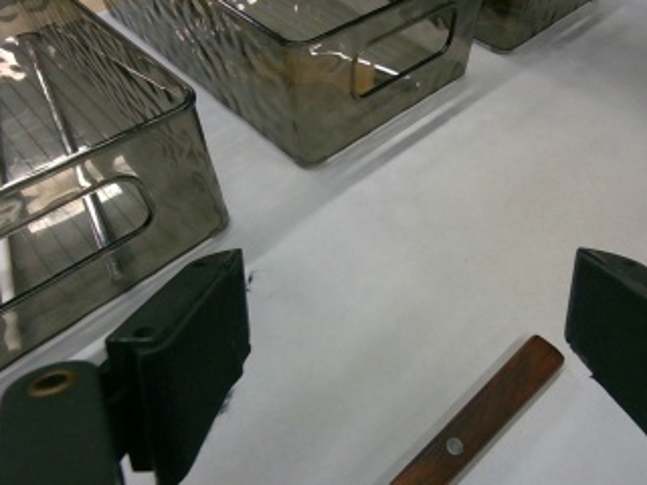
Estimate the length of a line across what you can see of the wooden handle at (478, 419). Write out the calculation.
Physical span: about 1.5 cm
Edges: (464, 406), (494, 435)
Span in pixels = sqrt((494 - 464)^2 + (435 - 406)^2) = 42 px
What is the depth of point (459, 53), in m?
0.289
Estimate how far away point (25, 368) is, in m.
0.178
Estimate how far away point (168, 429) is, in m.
0.066
